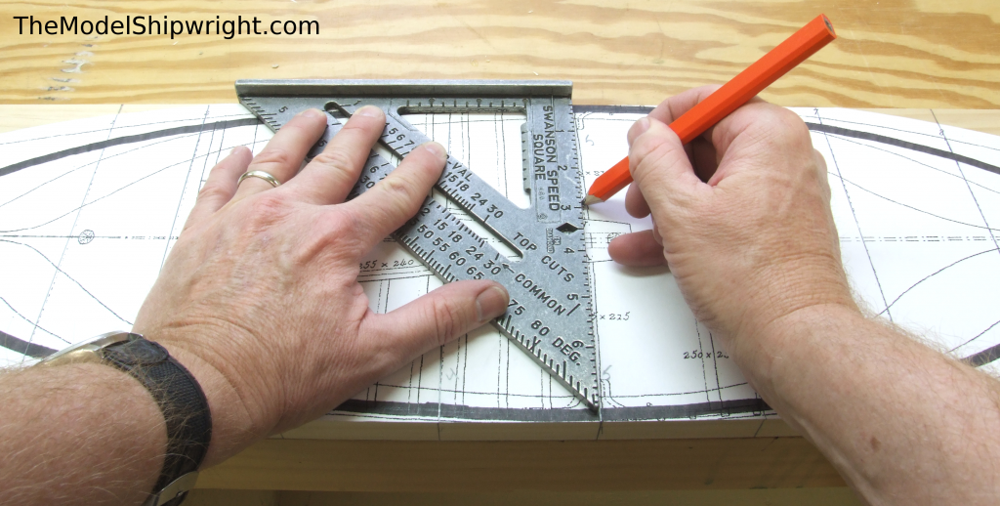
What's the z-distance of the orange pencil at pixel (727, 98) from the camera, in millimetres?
Approximately 337 millimeters
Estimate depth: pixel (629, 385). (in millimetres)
Approximately 347 millimeters
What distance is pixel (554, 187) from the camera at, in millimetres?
Approximately 411 millimeters
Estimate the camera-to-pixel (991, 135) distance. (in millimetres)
Approximately 447 millimeters
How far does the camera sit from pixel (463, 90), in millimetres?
Approximately 447 millimeters
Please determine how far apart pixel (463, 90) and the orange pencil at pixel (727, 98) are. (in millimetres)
Approximately 182 millimeters
